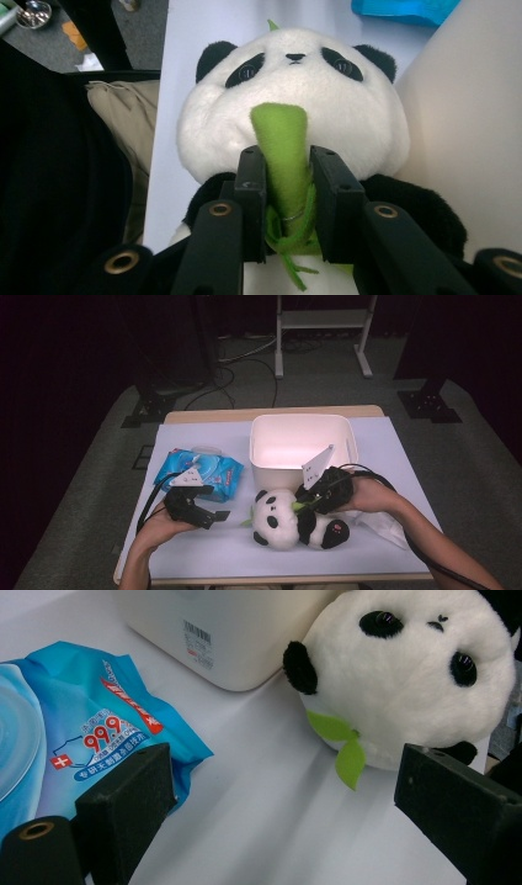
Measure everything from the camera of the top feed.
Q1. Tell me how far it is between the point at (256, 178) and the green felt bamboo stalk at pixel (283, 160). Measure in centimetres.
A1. Approx. 1.6 centimetres

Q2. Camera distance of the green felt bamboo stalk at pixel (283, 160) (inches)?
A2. Approx. 3.6 inches

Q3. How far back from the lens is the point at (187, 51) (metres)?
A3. Approx. 0.262 metres

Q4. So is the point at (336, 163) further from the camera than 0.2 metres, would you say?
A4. Nope

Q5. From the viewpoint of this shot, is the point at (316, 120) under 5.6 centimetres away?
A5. Nope

